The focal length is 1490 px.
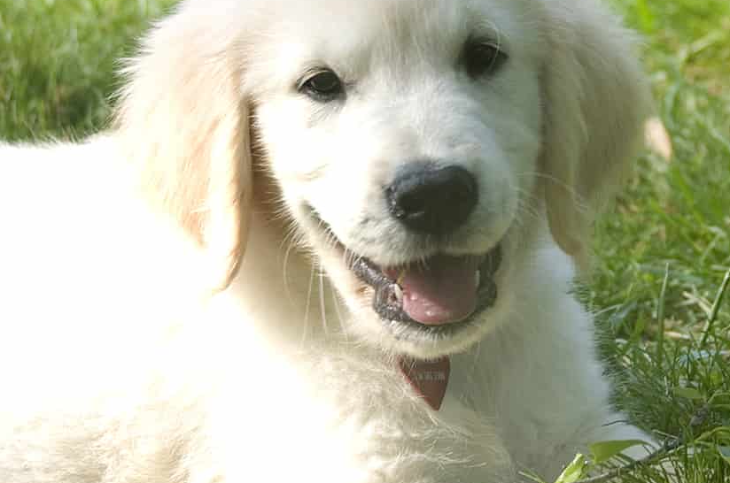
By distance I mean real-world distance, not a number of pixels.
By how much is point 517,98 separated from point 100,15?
2400 mm

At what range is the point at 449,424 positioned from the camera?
284 centimetres

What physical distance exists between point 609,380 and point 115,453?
105 centimetres

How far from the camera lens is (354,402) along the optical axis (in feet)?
9.28

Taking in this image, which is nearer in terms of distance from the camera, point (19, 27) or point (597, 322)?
point (597, 322)

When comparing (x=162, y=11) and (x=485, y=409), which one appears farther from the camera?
(x=162, y=11)

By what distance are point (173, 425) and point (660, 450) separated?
0.97 m

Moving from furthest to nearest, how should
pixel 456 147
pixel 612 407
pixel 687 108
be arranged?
1. pixel 687 108
2. pixel 612 407
3. pixel 456 147

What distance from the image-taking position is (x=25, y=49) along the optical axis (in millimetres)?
4556

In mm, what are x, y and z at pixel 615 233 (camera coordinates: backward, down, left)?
(-4039, -20, -685)

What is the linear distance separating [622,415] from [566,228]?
43cm

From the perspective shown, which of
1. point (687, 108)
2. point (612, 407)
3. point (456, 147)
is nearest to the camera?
point (456, 147)

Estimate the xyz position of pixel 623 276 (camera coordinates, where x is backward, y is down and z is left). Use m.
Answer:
(-3.81, 0.09, -0.67)

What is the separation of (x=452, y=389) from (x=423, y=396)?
9 centimetres

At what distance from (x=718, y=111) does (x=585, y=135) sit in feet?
5.21

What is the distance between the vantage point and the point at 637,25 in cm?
502

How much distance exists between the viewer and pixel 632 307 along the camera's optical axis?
11.9ft

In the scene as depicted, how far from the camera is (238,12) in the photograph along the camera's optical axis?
2.87 meters

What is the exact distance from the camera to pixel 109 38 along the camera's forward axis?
473cm

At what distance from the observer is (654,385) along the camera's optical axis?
323 cm

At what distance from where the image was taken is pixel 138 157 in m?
2.99

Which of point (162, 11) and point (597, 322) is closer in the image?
point (597, 322)

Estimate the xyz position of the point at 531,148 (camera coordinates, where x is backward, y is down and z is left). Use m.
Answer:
(-2.85, -0.18, -0.32)
